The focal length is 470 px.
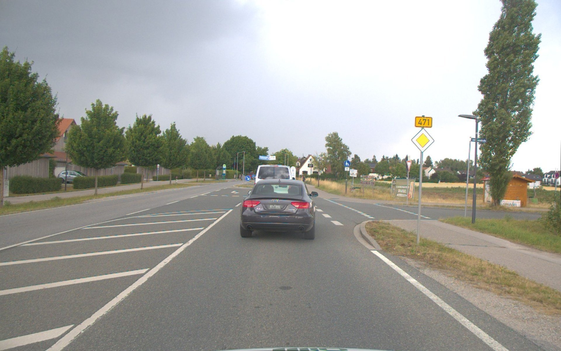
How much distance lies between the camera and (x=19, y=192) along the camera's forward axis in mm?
35207

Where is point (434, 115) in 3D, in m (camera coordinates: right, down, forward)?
(3.59, -1.30, 11.31)

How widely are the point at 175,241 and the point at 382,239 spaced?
474 cm

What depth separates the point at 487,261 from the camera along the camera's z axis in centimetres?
952

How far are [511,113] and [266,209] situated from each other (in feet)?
80.5

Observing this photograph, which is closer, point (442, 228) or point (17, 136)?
point (442, 228)

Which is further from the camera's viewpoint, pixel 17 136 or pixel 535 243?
pixel 17 136

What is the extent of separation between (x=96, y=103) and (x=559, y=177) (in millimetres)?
33062

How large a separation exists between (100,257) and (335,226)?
7697 millimetres

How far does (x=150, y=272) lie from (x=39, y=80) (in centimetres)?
2020

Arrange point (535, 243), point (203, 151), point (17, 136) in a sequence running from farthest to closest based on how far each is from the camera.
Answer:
point (203, 151) → point (17, 136) → point (535, 243)

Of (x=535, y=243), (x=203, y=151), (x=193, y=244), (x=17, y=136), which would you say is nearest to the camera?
(x=193, y=244)

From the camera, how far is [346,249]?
9.82 metres

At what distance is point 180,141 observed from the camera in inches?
2328

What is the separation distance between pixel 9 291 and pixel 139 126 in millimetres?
42965

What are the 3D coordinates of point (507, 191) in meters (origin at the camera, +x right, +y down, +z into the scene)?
(17.53, 1.42, 37.10)

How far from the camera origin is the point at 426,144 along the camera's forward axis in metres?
11.3

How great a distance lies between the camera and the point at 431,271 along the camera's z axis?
25.4ft

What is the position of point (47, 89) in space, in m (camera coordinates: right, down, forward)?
(-11.72, -3.91, 23.26)

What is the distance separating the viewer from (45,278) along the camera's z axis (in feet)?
22.3

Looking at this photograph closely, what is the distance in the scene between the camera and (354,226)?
1453 centimetres

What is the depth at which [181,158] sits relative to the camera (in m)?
58.0

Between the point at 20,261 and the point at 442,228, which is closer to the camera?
the point at 20,261
